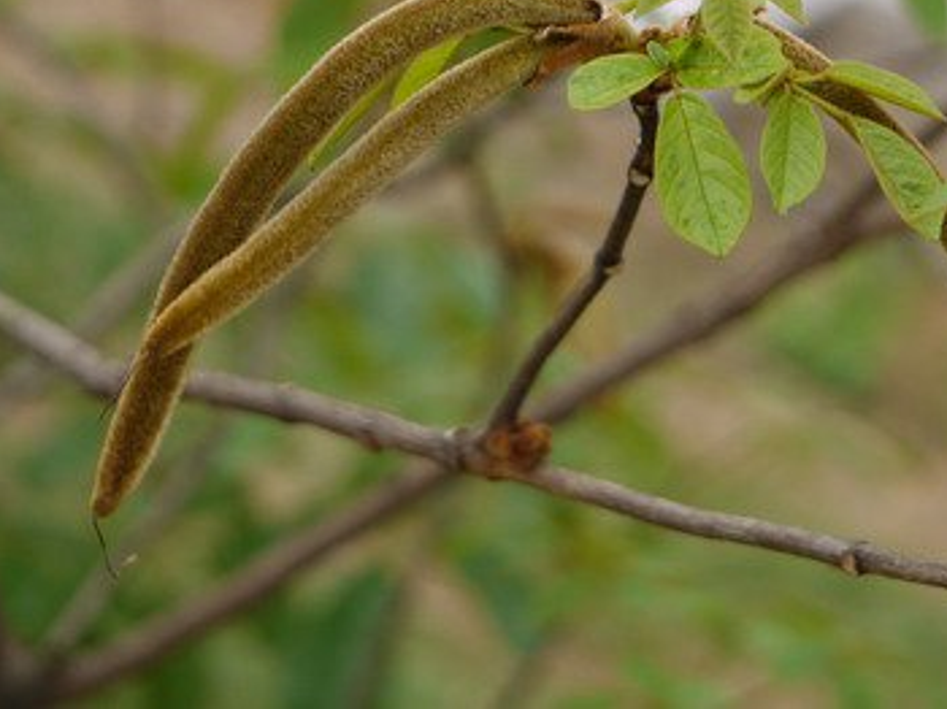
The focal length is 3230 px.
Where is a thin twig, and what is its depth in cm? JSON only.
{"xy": [593, 274], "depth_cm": 68.2}
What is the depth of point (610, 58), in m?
0.643
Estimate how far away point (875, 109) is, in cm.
64.7
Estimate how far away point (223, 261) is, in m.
0.614
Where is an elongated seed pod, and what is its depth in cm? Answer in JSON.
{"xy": [301, 139], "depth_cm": 62.0}
